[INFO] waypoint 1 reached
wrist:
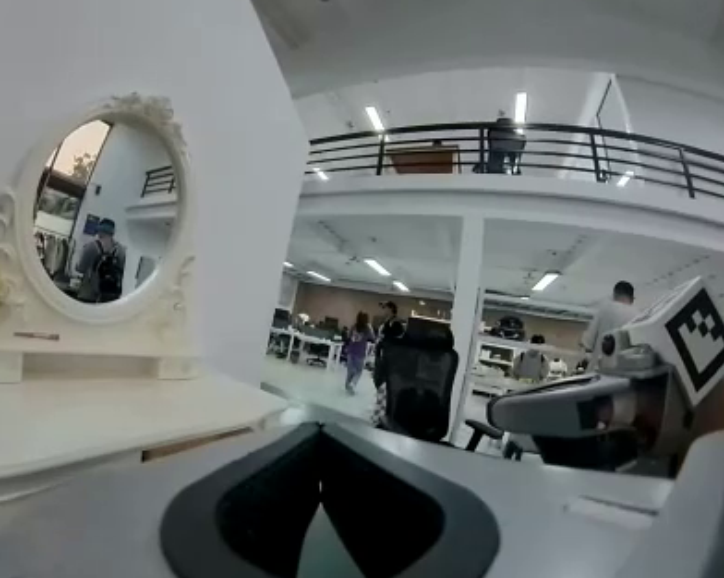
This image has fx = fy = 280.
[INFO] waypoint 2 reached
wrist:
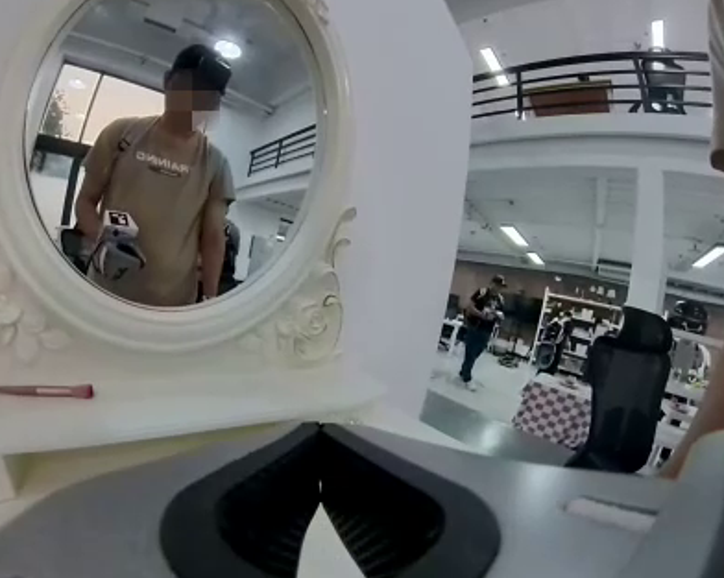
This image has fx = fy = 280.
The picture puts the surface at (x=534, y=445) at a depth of 7.3 feet.
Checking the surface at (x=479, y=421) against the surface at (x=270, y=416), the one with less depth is the surface at (x=270, y=416).
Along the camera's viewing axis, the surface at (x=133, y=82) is 0.8 feet out.
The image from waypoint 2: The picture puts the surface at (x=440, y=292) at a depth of 3.2 feet.
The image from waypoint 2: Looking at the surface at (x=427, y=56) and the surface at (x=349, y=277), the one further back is the surface at (x=427, y=56).
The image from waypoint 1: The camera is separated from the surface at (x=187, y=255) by 2.8 feet.
